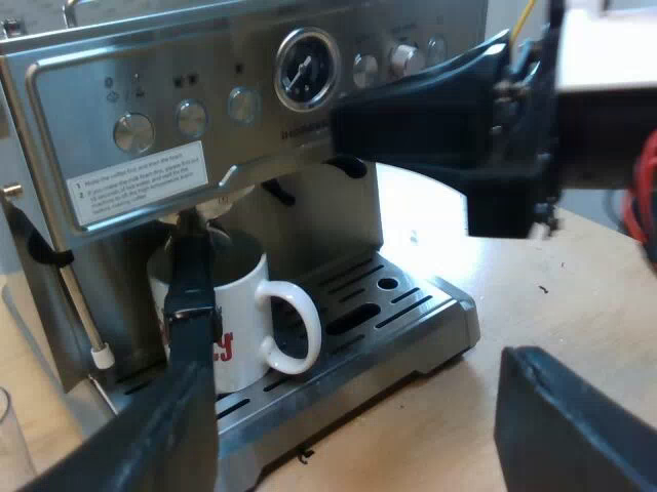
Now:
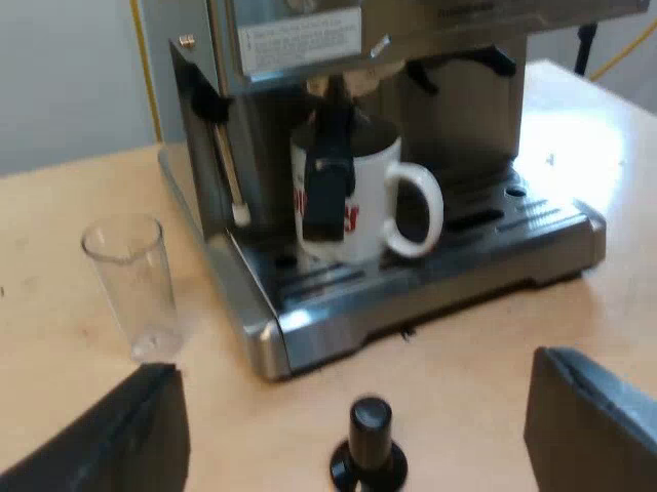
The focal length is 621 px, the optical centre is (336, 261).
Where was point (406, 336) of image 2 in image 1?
[303, 459]
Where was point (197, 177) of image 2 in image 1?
[44, 325]
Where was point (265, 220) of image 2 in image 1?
[132, 354]
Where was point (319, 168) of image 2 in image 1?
[179, 317]
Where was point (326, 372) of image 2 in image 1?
out of view
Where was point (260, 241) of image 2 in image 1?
[129, 378]
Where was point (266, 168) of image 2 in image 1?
[124, 302]
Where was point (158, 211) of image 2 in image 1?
[6, 358]
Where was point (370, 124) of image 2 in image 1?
[230, 242]
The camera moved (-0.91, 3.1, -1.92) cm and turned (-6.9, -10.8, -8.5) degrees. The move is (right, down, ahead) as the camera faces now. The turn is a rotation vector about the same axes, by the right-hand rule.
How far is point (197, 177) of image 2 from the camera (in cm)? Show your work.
Match in image 1: (44, 325)
Lens distortion: small
Corrected for the turn = (44, 325) rotated by (6.9, 10.8, 8.5) degrees = (176, 216)
Shift in y = 216 - 177 = 39 px
Pixels from centre = 216 - 261 = -45 px
Depth = (focal length × move down - pixels from centre × move ahead) / shift = (621 × 3.1 - (-45) × (-1.92)) / 39 = (1925.1 - 86.4) / 39 = 1838.7 / 39 = 47.1 cm
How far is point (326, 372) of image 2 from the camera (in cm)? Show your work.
Match in image 1: out of view, so can't triangulate
Depth ≈ 46.8 cm
